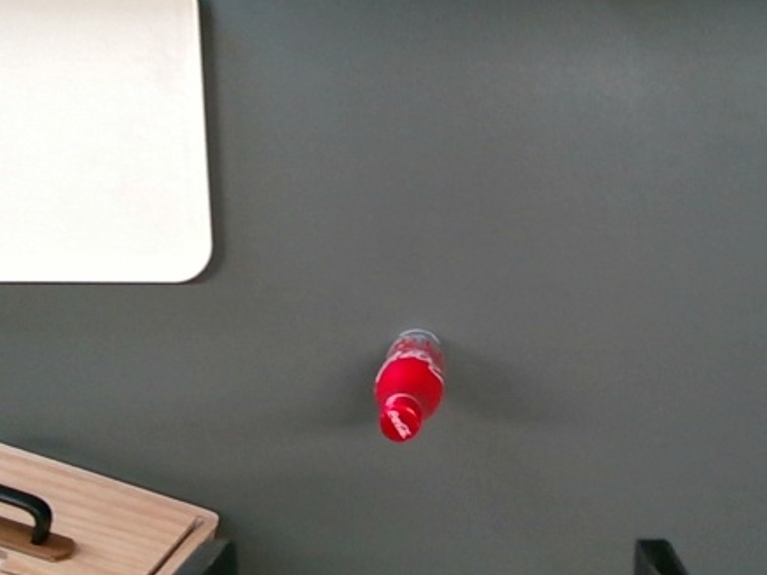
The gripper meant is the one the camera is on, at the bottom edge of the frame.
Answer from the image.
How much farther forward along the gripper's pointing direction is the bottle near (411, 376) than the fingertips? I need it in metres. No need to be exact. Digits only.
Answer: 0.33
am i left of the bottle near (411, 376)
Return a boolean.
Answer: false
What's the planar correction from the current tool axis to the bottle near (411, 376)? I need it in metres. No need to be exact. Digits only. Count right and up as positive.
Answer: -0.04, -0.03
